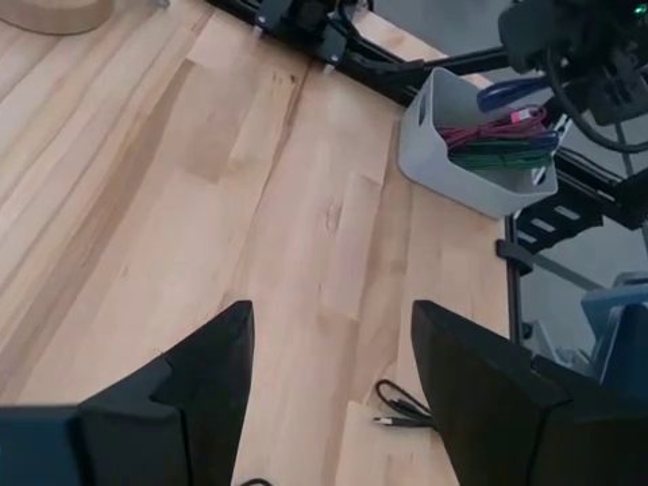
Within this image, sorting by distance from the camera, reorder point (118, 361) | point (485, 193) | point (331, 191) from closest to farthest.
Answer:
point (118, 361), point (331, 191), point (485, 193)

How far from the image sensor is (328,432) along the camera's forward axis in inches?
14.97

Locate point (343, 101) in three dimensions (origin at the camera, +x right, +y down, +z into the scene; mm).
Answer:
(25, -190, 592)

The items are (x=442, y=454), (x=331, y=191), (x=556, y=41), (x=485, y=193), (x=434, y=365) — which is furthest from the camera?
(x=485, y=193)

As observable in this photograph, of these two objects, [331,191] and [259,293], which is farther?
[331,191]

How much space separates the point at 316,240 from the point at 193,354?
39.5 cm

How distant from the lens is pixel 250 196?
17.95 inches

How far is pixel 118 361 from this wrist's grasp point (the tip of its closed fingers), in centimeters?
28.4

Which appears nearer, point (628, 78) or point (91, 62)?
point (628, 78)

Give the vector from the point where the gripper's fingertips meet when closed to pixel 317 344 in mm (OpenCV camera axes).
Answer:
(-10, 76, 304)

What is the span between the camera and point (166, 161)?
43.0 cm

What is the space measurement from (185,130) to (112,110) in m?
0.074

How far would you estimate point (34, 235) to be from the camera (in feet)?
1.124

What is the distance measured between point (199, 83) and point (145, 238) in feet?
0.694

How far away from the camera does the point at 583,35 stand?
373 millimetres

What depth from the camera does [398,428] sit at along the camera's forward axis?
1.352 feet

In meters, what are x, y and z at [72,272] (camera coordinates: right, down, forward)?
(-0.206, 0.024, 0.343)

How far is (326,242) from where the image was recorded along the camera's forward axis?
47.2 centimetres

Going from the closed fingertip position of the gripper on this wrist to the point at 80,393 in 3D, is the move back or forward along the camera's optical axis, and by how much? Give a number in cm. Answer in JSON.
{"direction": "forward", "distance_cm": 19.9}

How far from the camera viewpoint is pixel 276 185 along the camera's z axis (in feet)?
1.563

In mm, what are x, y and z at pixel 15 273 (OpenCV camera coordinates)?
(-241, 24, 324)

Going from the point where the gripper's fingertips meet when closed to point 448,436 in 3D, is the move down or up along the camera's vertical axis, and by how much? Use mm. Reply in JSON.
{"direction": "down", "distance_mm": 19}

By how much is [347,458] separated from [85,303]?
256mm

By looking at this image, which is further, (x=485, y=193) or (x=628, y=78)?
(x=485, y=193)

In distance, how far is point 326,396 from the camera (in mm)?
394

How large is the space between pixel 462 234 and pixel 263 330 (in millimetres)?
308

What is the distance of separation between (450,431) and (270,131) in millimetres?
462
